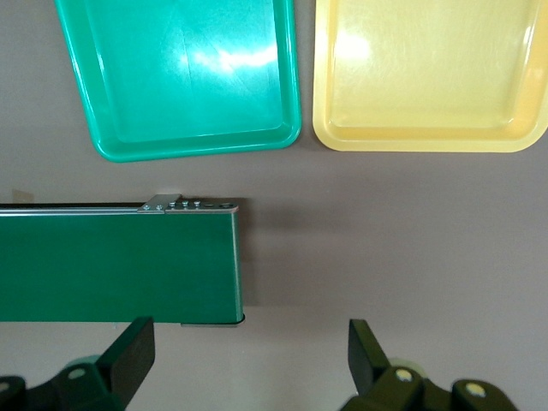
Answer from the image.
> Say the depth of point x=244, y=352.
I'd estimate 52.7 centimeters.
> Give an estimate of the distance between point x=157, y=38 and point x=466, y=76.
Around 36.0 centimeters.
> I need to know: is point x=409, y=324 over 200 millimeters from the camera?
Yes
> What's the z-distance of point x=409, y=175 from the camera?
Roughly 42.1 centimeters from the viewpoint.
